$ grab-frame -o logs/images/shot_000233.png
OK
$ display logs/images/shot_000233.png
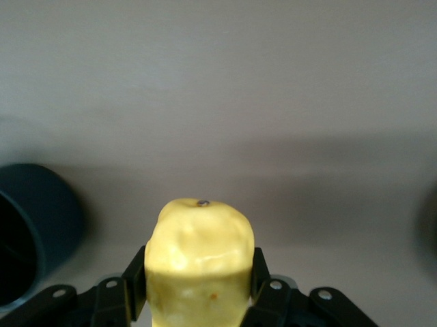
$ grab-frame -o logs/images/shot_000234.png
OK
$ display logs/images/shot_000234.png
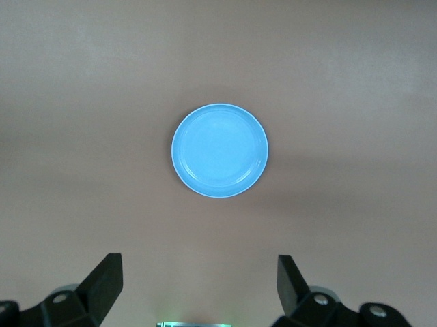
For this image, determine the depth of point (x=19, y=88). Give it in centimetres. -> 51.3
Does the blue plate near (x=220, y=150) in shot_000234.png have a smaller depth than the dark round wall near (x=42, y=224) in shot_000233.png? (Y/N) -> N
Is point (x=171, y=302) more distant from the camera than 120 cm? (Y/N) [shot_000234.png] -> N
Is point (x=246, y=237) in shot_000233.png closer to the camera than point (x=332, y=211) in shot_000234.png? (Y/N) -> Y
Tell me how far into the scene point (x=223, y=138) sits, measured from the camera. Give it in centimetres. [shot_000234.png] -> 55.0
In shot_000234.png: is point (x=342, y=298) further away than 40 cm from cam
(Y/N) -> Y
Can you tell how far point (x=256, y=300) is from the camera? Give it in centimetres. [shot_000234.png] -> 66.5
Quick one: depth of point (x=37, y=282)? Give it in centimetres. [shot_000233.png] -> 30.1
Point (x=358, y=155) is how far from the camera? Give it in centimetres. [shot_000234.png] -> 57.8
